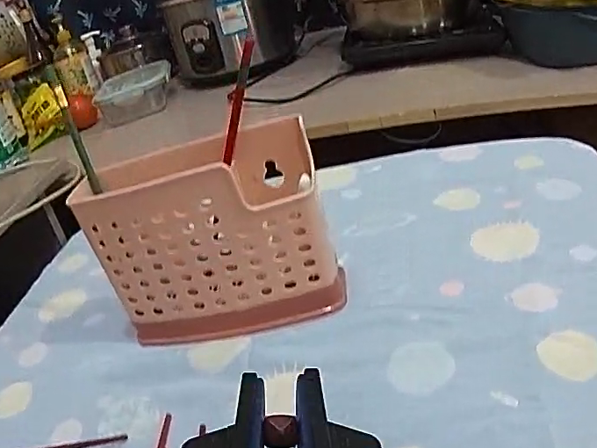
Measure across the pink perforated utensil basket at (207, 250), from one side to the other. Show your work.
True size ≈ 16.1 cm
Opposite edges: (179, 146), (236, 335)
Size in pixels = √((236 - 179)² + (335 - 146)²) = 197 px
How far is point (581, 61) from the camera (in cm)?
68.7
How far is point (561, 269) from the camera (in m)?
0.392
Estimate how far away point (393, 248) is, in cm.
48.2
